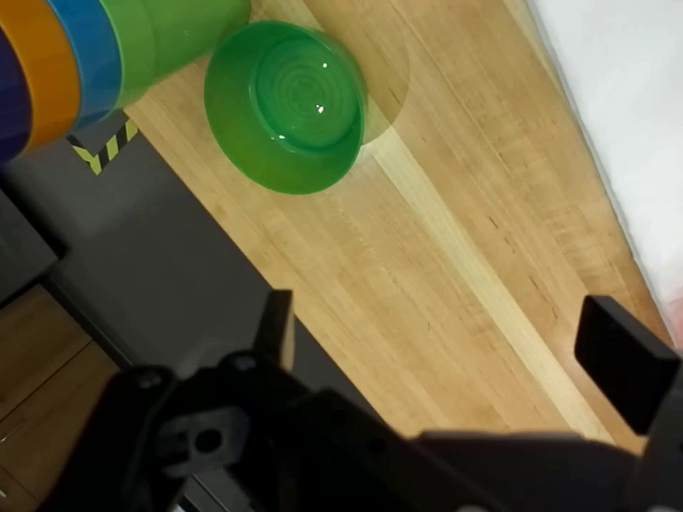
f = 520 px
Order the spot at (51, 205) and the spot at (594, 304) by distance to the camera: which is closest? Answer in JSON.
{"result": "spot at (594, 304)"}
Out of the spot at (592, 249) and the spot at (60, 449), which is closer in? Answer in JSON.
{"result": "spot at (592, 249)"}
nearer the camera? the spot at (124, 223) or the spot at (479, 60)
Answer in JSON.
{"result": "spot at (479, 60)"}
